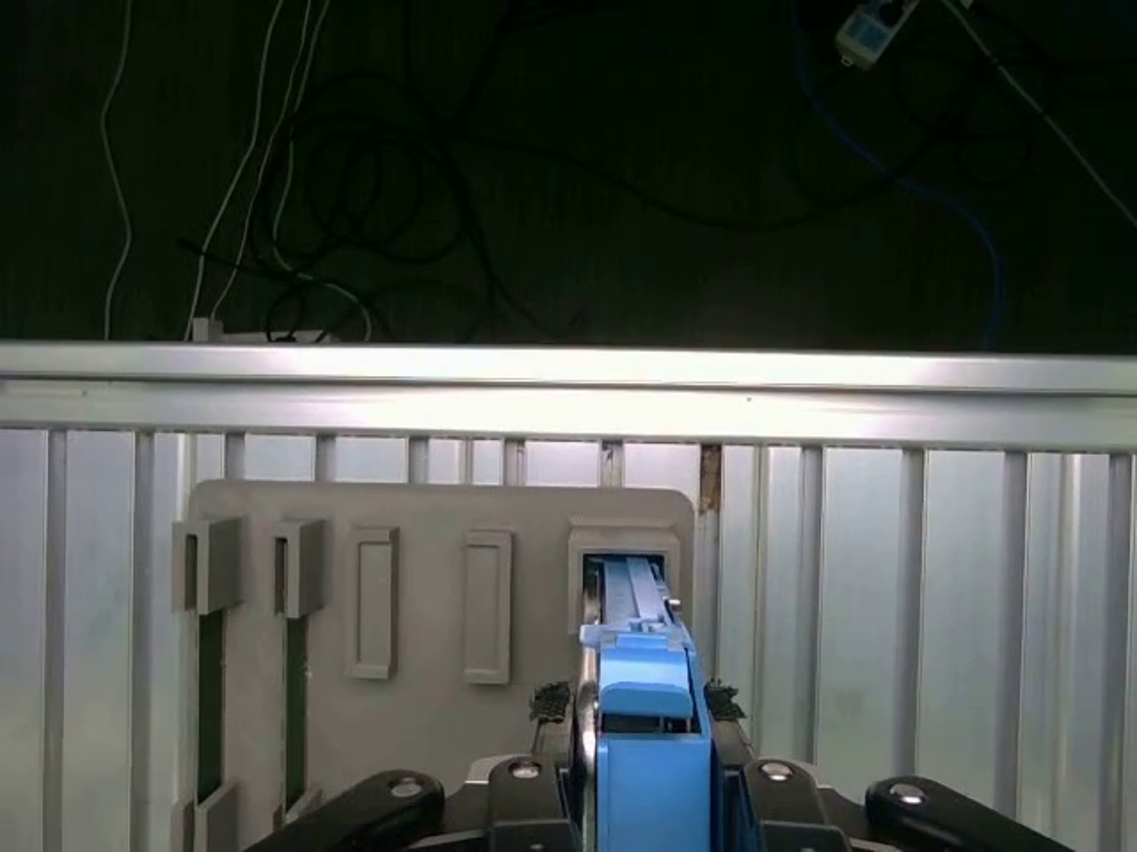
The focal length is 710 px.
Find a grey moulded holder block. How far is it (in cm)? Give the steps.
Pixel: (373, 545)
Endpoints: (371, 528), (371, 678)
Apparent span = 678 − 528 = 150 px
Real span ≈ 5.9 cm
Distance from the camera = focal length × real span / apparent span = 710 × 5.9 / 150 = 27.9 cm
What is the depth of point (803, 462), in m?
0.28
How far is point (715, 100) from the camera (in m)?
1.10
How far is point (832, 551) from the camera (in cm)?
28.1
